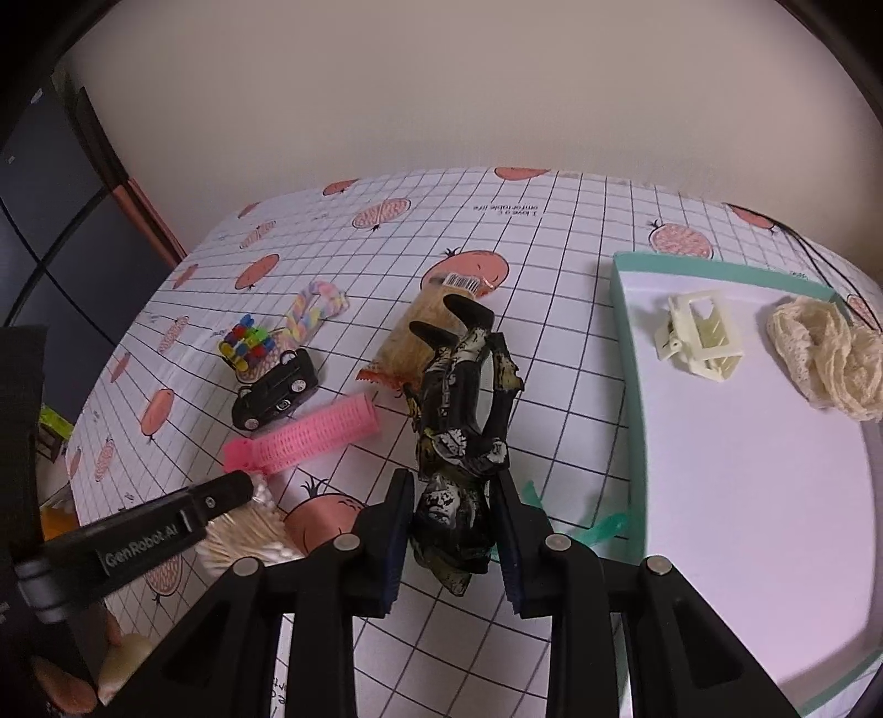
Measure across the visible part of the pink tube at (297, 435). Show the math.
Actual span ≈ 2.3 cm
Endpoints: (293, 422), (307, 459)
Span in pixels = sqrt((307 - 293)^2 + (459 - 422)^2) = 40 px
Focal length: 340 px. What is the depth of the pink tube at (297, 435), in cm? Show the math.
Depth = focal length * actual span / span in pixels = 340 * 2.3 / 40 = 19.5 cm
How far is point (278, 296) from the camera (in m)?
0.318
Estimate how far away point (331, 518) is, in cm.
17.9
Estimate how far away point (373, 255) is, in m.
0.308
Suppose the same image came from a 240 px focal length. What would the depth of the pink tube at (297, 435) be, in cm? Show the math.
Depth = focal length * actual span / span in pixels = 240 * 2.3 / 40 = 13.8 cm
